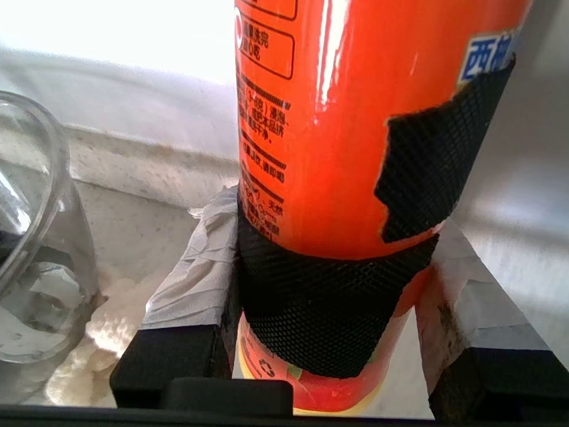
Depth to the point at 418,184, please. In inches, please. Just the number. 3.0
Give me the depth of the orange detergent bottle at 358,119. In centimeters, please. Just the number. 6.8
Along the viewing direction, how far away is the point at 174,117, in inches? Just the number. 8.6
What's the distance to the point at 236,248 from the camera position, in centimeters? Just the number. 10.9
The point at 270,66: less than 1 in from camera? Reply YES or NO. NO
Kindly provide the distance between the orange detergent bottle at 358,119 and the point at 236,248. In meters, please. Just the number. 0.056
